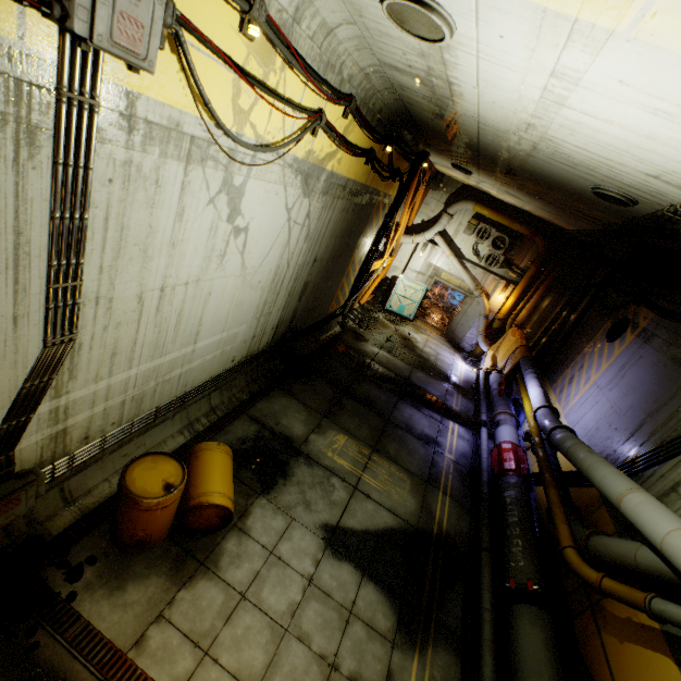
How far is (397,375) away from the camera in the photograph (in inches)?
505

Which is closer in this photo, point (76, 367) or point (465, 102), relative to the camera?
point (76, 367)

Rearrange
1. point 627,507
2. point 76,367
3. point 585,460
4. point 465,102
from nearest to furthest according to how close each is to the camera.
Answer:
point 76,367 → point 627,507 → point 465,102 → point 585,460

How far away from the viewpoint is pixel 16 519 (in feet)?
14.4

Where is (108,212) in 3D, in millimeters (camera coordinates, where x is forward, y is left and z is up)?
(3397, 2261, 1247)

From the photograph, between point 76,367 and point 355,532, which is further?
point 355,532

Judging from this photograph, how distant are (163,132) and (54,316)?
6.96 feet

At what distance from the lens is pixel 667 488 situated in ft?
19.8

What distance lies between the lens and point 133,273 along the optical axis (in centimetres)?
404

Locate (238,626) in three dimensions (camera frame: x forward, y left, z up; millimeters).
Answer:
(4623, 1351, -3799)

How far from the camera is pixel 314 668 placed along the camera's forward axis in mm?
4570

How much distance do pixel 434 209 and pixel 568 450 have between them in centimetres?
1388

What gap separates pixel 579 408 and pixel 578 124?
8290mm

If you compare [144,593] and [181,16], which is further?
[144,593]

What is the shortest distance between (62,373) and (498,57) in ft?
19.3

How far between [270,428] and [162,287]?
4.37 m

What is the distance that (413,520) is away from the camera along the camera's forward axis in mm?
7360

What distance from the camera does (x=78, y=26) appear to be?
2358 millimetres

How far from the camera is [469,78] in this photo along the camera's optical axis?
15.1ft

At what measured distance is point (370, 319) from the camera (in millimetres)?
16783

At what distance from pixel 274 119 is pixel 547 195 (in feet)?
28.1

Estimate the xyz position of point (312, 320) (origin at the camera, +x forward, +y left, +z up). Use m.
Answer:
(11.37, 0.90, 0.66)

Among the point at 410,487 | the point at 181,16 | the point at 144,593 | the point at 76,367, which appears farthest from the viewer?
the point at 410,487
